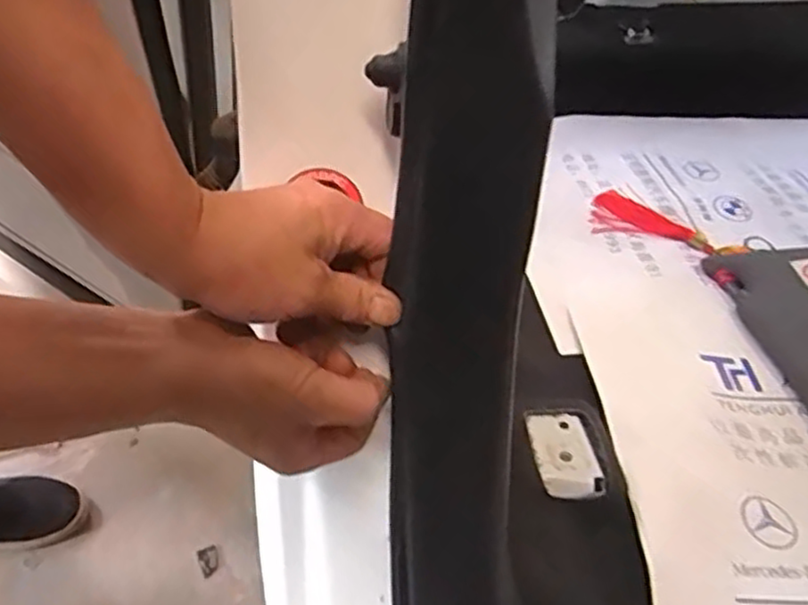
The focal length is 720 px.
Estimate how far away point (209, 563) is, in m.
0.982
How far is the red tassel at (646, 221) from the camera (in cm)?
85.5
